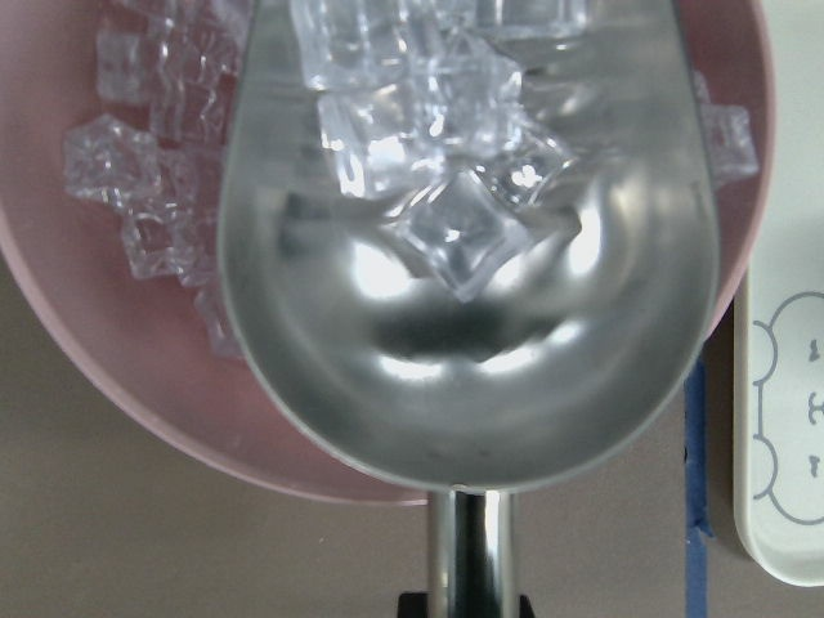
> Quick check: width of the ice seen at (456, 224)? Roughly is fine.
Roughly 3 cm.
> Give me the depth of the ice seen at (456, 224). Roughly is fine.
Roughly 16 cm.
> Report the depth value at the scoop. Roughly is fine.
The camera is 15 cm from the scoop.
